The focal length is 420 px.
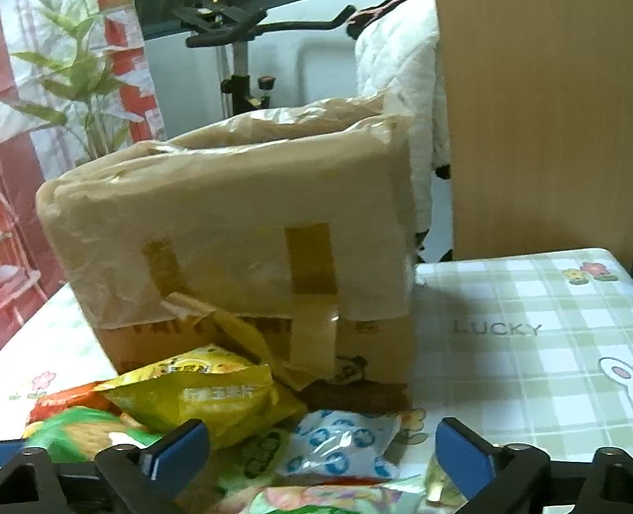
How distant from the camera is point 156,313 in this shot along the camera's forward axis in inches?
13.03

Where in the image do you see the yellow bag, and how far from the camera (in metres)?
[205,394], 0.266 metres

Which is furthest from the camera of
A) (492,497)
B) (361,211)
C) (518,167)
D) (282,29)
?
(282,29)

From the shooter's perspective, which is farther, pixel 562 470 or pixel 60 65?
pixel 60 65

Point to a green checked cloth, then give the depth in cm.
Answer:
[540,336], 38.2 cm

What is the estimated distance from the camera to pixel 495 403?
32.1 centimetres

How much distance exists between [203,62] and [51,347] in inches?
52.25

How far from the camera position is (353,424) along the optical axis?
29.3 centimetres

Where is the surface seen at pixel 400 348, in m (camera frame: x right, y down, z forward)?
(0.061, 0.066, 0.300)

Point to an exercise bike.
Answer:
(239, 42)

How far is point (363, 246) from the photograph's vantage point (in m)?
0.266

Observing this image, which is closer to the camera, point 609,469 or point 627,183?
point 609,469

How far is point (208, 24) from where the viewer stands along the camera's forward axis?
121.4 centimetres

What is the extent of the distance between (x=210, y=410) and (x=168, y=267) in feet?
0.362

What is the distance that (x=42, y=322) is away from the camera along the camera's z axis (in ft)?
2.062

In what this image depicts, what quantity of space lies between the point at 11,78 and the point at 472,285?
3.740 feet

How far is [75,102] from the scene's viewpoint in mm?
982

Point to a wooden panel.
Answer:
(540, 86)

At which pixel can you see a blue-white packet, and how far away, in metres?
[342, 446], 0.279 metres

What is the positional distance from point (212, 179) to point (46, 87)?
3.296ft

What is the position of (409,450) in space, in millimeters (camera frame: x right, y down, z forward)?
(72, 148, 298)

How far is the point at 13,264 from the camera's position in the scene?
0.923 metres
